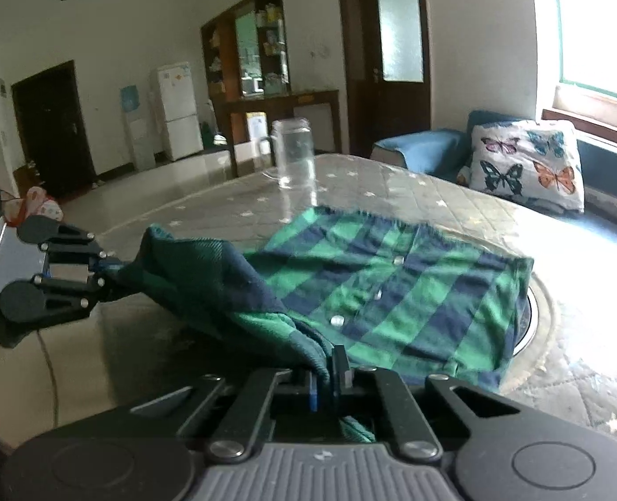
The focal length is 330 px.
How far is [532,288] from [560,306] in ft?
0.153

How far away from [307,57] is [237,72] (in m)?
2.177

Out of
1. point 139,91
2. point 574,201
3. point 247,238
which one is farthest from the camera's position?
point 139,91

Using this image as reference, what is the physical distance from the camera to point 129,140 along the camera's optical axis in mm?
4375

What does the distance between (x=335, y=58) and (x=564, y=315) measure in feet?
9.568

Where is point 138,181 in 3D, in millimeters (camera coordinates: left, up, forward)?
(2264, 942, 3895)

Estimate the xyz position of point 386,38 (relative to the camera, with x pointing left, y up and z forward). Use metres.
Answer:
(-0.662, 1.902, 2.416)

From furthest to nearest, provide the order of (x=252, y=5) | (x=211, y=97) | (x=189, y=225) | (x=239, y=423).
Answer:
1. (x=211, y=97)
2. (x=252, y=5)
3. (x=189, y=225)
4. (x=239, y=423)

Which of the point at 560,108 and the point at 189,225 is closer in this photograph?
the point at 189,225

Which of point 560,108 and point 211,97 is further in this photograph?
point 211,97

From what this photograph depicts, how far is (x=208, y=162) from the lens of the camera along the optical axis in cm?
411.6

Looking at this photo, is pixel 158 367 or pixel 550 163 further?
pixel 550 163

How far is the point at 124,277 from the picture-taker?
256 millimetres

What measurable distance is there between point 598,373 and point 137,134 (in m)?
5.426

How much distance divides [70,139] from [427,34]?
4.838m

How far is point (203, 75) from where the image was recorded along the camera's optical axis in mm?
4666

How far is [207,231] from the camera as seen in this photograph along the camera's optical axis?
1.837 ft

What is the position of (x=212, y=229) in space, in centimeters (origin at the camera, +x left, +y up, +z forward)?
(17.0, 3.9, 56.6)

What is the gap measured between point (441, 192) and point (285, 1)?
326.7cm

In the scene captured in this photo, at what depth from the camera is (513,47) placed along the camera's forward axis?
1.408m

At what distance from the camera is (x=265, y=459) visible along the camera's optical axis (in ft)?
0.172

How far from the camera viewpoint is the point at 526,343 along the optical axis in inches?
10.68

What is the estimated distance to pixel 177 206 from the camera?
70.5cm
